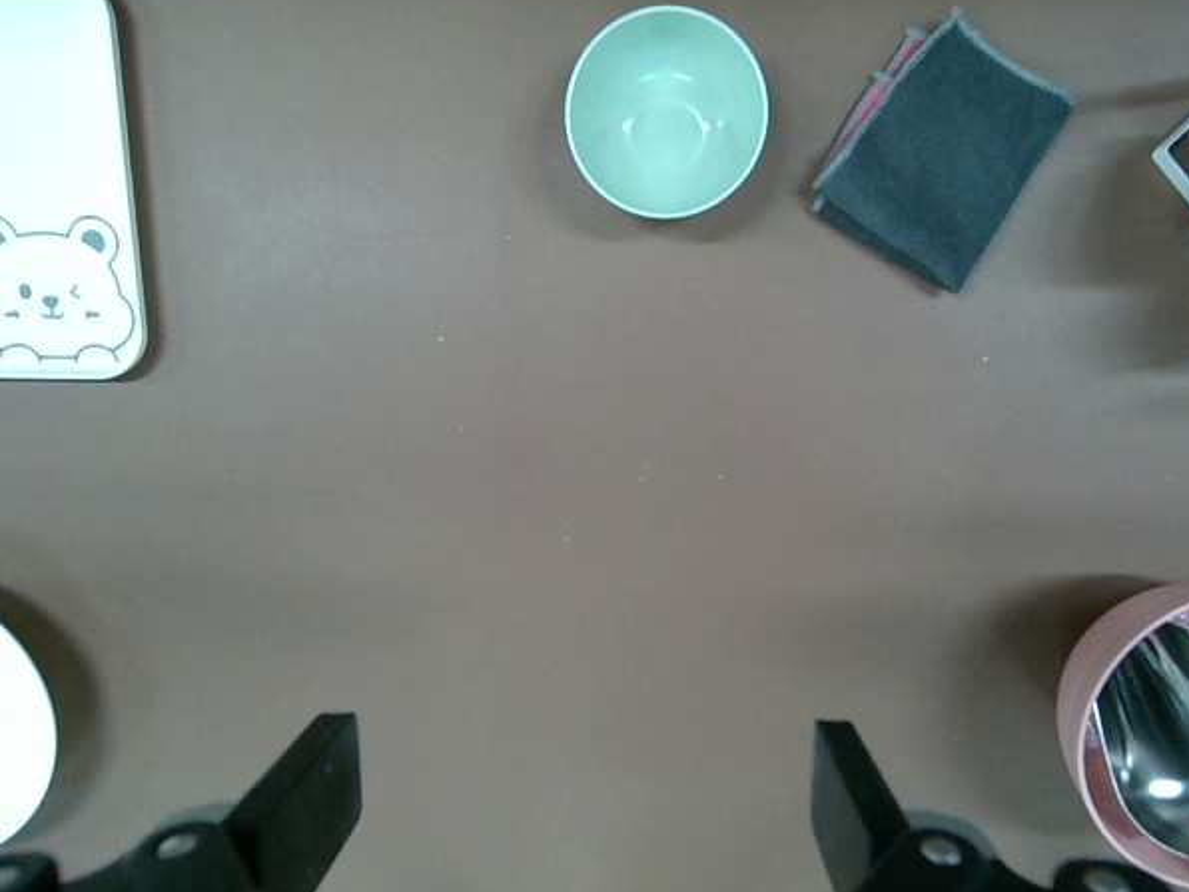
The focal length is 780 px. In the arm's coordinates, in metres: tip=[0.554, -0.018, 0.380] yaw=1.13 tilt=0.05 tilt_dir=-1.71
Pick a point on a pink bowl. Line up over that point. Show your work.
Pink bowl: at (1114, 633)
Spot straight below the gripper: (647, 470)
Error right in the picture ≈ 0.292 m
Error up in the picture ≈ -0.093 m
Picture right, in the arm's axes = (cos(yaw), sin(yaw)) = (cos(1.13), sin(1.13)) = (0.427, 0.904)
Picture up, in the arm's axes = (-sin(yaw), cos(yaw)) = (-0.904, 0.427)
Move = error right × picture right + error up × picture up = 0.292 × (0.427, 0.904) + (-0.093) × (-0.904, 0.427) = (0.209, 0.224) m
Goal = tip + move = (0.554, -0.018) + (0.209, 0.224) = (0.763, 0.206) m
Length of the move = √(0.209² + 0.224²) = 0.306 m
Lined up already (within 0.02 m)? 0.306 ≥ 0.02, so no
